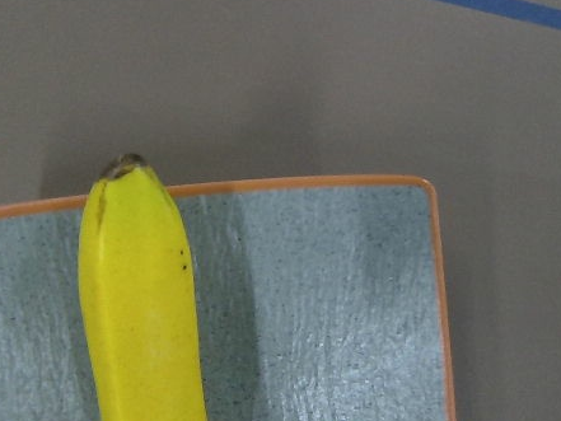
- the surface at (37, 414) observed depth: 8.8in
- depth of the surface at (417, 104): 11.4in
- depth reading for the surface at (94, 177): 10.6in
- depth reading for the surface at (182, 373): 8.1in
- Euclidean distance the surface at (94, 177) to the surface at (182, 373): 4.2in
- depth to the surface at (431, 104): 11.4in
